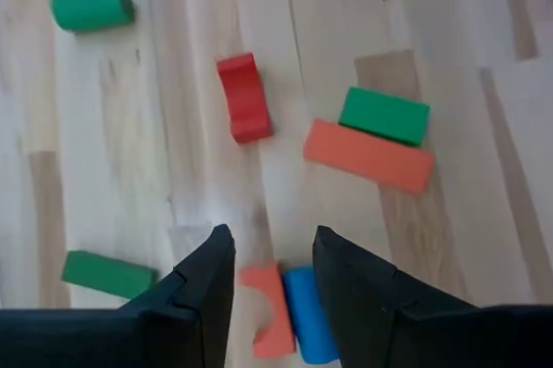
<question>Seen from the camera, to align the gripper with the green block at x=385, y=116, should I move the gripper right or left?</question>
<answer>right</answer>
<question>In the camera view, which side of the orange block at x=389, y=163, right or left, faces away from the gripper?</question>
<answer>right</answer>
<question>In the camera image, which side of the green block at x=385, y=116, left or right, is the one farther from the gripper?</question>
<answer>right</answer>
